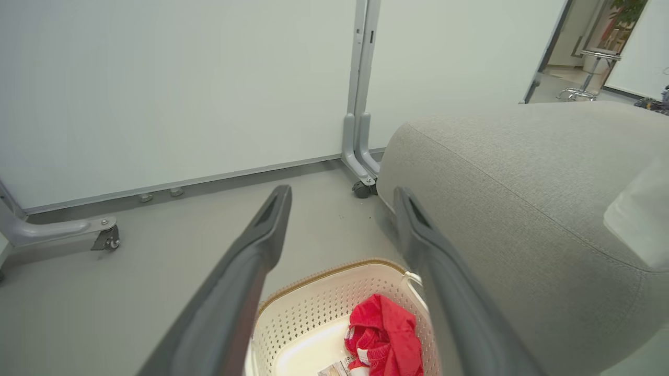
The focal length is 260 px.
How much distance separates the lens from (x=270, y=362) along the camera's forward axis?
44.4 cm

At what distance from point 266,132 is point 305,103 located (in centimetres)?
15.5

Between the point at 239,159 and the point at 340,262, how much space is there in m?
0.452

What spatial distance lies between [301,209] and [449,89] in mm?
767

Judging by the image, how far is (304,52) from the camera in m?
0.731

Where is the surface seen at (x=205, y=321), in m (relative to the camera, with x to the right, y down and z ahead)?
(-0.029, 0.032, 0.056)

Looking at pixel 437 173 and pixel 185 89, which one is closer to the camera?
pixel 437 173

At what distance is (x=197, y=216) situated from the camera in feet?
2.500

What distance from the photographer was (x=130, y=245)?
2.161ft

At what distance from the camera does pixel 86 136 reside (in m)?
0.604

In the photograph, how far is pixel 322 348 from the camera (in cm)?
48.7

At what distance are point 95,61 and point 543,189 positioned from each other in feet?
2.994

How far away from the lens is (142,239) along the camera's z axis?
0.678 m

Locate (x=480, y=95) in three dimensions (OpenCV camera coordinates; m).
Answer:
(0.650, -0.376, 1.127)

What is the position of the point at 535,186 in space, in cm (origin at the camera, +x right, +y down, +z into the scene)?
(31.8, 1.2, 39.5)

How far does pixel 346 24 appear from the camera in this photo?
29.04 inches

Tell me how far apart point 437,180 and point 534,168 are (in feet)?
0.521

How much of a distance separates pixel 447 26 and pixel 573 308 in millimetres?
898

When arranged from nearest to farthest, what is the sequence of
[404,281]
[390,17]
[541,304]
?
1. [541,304]
2. [404,281]
3. [390,17]

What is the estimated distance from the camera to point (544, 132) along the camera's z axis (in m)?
0.521

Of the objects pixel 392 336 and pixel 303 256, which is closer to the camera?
pixel 392 336

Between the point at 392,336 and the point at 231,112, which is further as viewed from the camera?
the point at 231,112

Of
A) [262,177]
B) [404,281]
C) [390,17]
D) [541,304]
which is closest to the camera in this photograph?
[541,304]
